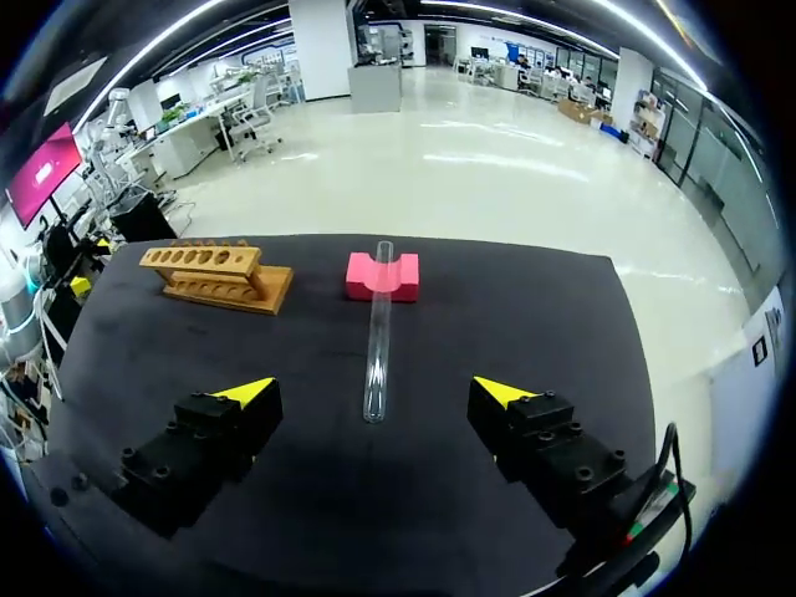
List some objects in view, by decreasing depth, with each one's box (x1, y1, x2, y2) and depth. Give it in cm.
white desk: [348, 65, 402, 113], 276.8 cm
white desk: [117, 88, 252, 178], 234.1 cm
office chair: [229, 77, 282, 162], 227.9 cm
pink block: [346, 252, 419, 302], 28.9 cm
wooden test tube rack: [139, 244, 294, 315], 24.1 cm
clear glass test tube: [363, 241, 393, 423], 23.9 cm

